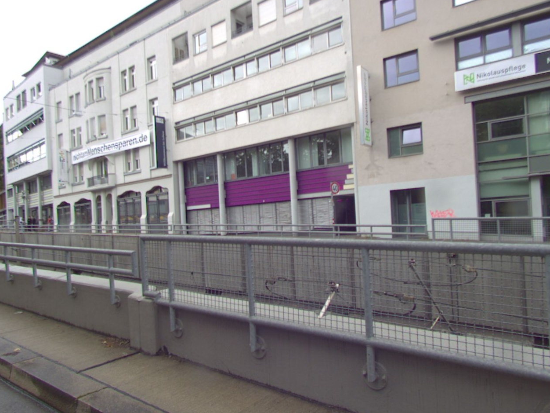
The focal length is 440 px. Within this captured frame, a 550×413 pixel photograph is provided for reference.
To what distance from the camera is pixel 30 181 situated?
5339 centimetres

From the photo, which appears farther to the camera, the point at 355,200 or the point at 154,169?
the point at 154,169

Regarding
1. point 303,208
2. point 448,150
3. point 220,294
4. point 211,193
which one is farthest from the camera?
point 211,193

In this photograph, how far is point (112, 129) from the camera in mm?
39411

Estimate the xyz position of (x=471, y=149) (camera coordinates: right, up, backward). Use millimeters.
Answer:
(9238, 2610, -21275)

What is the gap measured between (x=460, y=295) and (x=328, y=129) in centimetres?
1697

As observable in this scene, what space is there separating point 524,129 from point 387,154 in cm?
618

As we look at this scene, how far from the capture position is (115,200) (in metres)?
39.1

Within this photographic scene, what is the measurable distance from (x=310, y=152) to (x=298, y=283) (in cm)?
1581

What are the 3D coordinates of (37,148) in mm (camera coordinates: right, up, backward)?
(-27266, 6406, -48960)

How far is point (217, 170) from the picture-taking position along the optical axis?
37.9 metres

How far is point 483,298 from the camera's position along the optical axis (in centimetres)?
986

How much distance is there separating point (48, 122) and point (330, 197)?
35.8 metres

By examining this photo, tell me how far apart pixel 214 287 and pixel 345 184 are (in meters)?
13.1

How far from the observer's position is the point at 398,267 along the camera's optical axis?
1107 cm

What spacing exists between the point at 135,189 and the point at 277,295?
27280 mm

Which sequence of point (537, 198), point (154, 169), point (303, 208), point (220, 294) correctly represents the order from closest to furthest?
point (220, 294) → point (537, 198) → point (303, 208) → point (154, 169)

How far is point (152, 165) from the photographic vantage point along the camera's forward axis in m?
36.1

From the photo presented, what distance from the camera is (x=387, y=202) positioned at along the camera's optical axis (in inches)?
929

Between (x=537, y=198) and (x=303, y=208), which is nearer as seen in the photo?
(x=537, y=198)

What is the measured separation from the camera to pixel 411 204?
23.5m

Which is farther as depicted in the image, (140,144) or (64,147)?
(64,147)

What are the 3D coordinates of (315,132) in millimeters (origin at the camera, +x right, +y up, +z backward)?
(2384, 4281, -26575)
